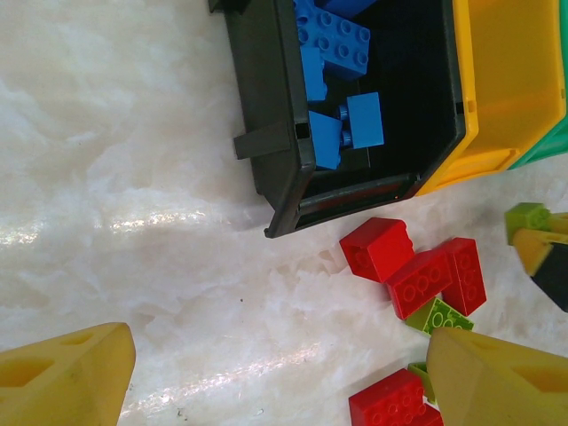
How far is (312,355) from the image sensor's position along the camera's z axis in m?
0.264

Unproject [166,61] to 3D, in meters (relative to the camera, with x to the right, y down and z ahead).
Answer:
(-0.066, -0.091, 0.204)

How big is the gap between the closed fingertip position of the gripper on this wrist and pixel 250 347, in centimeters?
15.7

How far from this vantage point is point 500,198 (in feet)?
1.199

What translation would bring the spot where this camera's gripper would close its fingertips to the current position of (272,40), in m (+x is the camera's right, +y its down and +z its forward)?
(-0.003, -0.114, 0.063)

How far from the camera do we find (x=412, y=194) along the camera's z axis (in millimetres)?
252

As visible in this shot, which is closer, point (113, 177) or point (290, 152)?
point (290, 152)

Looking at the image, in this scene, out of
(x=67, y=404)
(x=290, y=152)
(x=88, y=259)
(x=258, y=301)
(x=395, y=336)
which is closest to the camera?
(x=67, y=404)

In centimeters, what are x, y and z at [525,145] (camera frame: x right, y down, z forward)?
(20.5, -5.9, 28.6)

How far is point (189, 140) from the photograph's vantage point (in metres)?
0.213

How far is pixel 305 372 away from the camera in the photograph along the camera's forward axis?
26.2 centimetres

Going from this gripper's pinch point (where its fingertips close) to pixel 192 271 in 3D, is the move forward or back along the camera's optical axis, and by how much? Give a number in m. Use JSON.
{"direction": "forward", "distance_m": 0.124}

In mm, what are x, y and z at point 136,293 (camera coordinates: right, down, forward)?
(-83, 45, 203)

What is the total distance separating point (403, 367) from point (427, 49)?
0.258 m

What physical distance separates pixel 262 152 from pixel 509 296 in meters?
0.352

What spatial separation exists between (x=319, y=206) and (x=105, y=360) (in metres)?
0.150

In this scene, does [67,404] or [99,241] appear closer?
[67,404]

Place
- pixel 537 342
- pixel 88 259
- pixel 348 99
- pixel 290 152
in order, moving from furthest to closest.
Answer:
pixel 537 342 > pixel 348 99 > pixel 88 259 > pixel 290 152

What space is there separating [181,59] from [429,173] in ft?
0.573

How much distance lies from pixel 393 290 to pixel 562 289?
0.426 feet

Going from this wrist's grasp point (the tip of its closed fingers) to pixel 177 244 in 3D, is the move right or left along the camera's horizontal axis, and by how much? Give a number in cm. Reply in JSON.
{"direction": "left", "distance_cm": 6.2}

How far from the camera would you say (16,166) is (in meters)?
0.173

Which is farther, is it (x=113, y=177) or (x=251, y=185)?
(x=251, y=185)

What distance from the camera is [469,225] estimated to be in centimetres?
34.3

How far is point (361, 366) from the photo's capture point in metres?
0.287

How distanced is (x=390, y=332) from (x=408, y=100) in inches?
7.49

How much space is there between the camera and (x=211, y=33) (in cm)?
21.5
